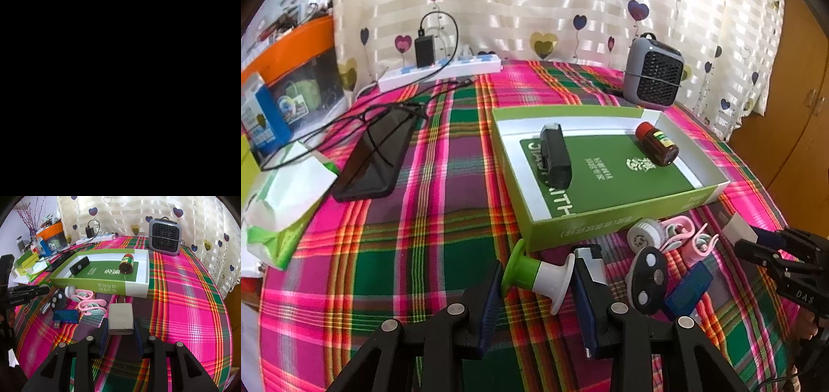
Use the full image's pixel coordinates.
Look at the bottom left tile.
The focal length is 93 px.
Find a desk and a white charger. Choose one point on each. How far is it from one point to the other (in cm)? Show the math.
Desk: at (188, 301), depth ≈ 14.7 cm
White charger: at (120, 318), depth ≈ 11.3 cm
Gap across the image ≈ 13.5 cm
Depth gap = 14.7 - 11.3 = 3.4 cm
Total distance = √(gap across the image² + depth gap²) = √(13.5² + 3.4²) = 13.9 cm
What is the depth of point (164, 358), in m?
0.05
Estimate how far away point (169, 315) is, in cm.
13.5
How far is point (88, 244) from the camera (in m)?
0.44
